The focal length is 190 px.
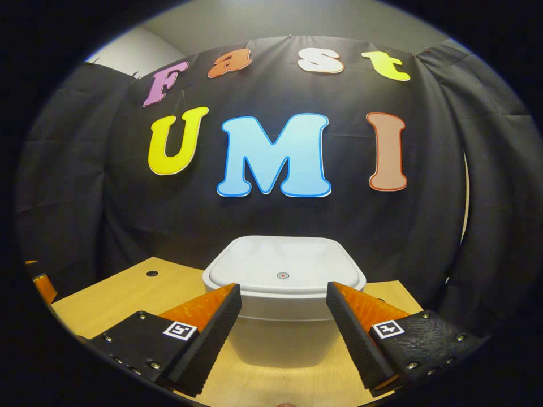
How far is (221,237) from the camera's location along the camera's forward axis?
0.602 m

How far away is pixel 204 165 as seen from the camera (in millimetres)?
577

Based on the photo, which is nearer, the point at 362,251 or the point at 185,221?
the point at 362,251

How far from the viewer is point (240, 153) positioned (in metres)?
0.529

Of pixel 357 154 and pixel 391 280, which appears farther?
pixel 391 280

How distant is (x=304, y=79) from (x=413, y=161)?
1.651ft

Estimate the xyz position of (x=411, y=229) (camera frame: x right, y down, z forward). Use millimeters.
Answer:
(496, 103, 494)

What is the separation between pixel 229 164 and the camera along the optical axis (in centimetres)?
54.0

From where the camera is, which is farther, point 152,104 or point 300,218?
point 152,104

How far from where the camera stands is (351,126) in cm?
47.5

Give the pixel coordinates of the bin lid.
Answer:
[283, 269]

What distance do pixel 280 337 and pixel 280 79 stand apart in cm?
77.8

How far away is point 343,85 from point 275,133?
330mm

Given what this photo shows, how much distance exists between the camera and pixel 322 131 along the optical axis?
49.0cm

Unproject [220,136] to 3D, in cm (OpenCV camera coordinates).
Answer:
(-17.6, -25.7, 55.6)

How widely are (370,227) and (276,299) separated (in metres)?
0.489

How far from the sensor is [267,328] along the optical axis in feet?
0.528

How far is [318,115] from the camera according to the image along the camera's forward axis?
0.486m

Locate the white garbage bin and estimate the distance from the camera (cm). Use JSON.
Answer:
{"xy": [281, 333], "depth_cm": 16.2}
